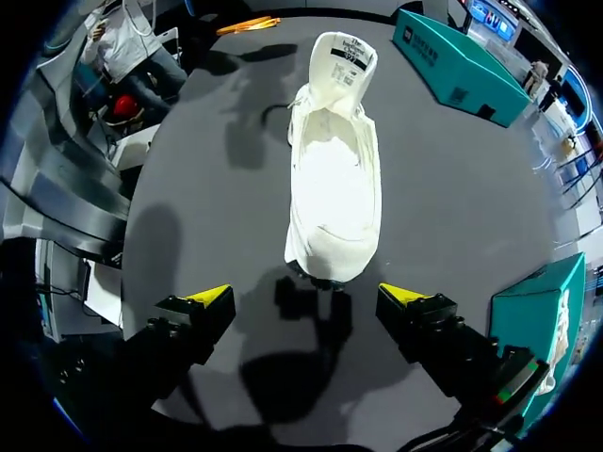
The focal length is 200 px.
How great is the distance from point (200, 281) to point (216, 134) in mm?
235

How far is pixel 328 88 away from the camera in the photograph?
0.172 m

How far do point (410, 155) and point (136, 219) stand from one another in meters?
0.463

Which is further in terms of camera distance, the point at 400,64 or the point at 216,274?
the point at 400,64

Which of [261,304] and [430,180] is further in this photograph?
[430,180]

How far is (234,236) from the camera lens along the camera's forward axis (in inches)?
9.44

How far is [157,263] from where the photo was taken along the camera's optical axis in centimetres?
23.1

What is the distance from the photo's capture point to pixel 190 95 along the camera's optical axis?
0.346m

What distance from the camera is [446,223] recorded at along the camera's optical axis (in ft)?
0.762

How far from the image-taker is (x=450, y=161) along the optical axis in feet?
0.865

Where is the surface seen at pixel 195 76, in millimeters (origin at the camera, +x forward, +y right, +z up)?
(378, -289, 378)

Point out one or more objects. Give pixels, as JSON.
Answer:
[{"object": "shoe", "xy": [334, 180]}]

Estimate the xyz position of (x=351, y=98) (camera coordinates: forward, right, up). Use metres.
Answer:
(0.170, 0.048, 0.119)

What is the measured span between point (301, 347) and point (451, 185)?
315 millimetres

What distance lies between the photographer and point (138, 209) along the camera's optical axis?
0.852 feet

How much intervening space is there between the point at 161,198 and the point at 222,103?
8.45 inches

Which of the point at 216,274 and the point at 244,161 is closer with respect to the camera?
the point at 216,274

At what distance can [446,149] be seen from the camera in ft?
0.891
